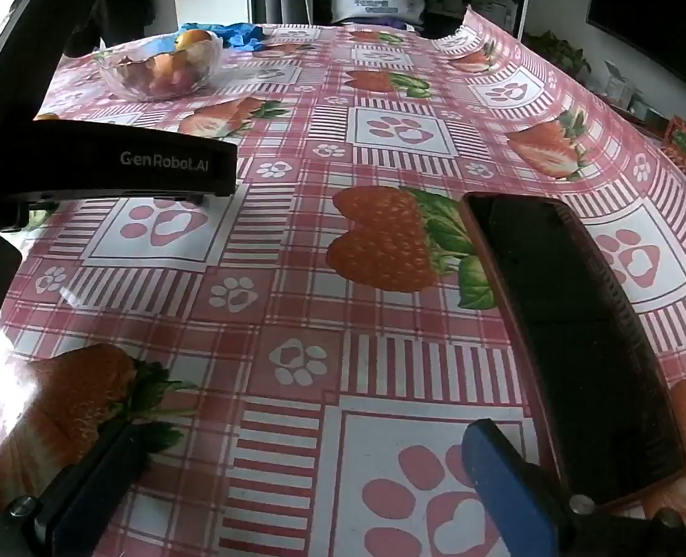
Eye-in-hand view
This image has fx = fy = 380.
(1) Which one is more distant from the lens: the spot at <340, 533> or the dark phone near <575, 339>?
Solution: dark phone near <575, 339>
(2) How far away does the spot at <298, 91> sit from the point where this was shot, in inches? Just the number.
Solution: 12.0
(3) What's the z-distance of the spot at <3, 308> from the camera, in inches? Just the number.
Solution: 5.1
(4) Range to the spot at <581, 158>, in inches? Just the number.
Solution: 9.1
